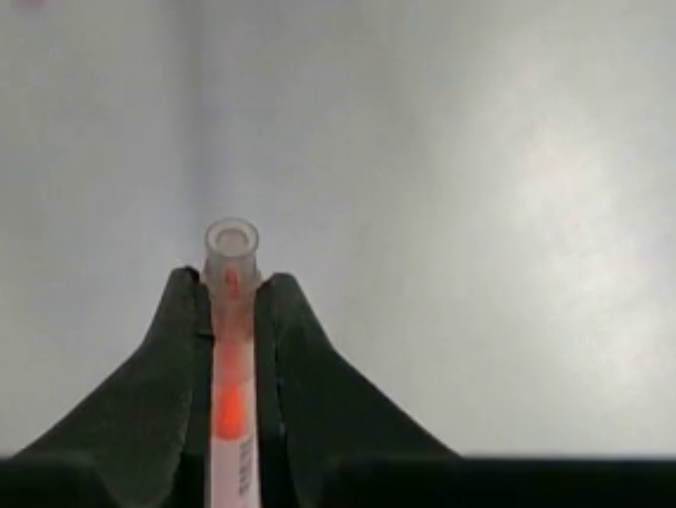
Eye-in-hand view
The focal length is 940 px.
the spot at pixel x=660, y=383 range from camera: 12.3 in.
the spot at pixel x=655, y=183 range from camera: 11.5 in.
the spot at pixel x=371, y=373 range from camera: 12.6 in.
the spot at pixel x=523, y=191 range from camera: 11.7 in.
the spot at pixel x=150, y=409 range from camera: 3.6 in.
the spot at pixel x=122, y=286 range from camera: 12.5 in.
